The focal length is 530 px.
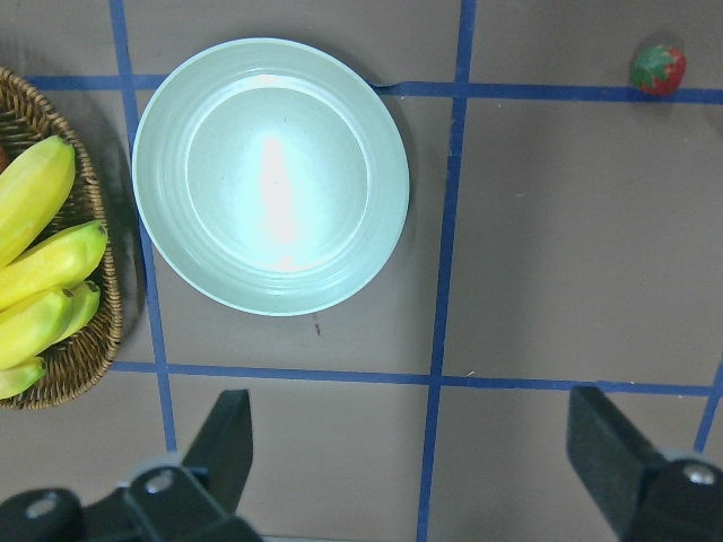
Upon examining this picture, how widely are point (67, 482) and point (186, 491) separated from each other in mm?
519

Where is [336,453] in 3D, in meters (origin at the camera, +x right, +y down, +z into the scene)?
(-0.032, 0.169, 0.487)

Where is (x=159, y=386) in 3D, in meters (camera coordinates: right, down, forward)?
(-0.186, 0.104, 0.467)

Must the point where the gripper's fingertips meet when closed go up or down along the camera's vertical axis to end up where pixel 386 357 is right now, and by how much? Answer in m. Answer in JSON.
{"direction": "down", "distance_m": 0.036}

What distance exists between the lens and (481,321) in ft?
1.42

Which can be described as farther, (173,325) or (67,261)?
(173,325)

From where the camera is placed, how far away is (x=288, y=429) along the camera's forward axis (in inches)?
18.85

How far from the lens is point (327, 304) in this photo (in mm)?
401

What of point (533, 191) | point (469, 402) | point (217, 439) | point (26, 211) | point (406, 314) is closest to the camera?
point (217, 439)

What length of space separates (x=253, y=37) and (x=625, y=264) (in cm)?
32.2

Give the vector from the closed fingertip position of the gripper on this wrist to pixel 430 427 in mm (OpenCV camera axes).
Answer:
(42, 102, 313)

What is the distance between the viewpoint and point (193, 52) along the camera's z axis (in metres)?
0.37

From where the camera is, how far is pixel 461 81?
0.37m

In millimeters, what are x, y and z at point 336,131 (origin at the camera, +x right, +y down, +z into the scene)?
(-25, -98, 376)

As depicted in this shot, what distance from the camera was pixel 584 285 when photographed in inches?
16.44

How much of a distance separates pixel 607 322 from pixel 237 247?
0.30m

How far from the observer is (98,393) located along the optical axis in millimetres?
472

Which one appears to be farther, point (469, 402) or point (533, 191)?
point (469, 402)

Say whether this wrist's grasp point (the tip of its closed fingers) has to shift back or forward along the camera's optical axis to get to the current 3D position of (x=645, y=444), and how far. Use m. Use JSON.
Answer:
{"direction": "back", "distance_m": 0.048}

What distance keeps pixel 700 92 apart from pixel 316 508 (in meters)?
0.48

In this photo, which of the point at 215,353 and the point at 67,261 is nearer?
the point at 67,261

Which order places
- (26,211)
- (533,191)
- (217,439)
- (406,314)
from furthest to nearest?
(406,314) > (533,191) > (26,211) > (217,439)

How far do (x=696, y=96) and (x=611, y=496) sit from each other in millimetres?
346

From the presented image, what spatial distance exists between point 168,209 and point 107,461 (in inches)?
10.68

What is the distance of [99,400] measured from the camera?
18.70 inches

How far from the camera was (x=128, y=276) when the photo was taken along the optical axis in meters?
0.43

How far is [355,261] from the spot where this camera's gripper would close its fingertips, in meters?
0.25
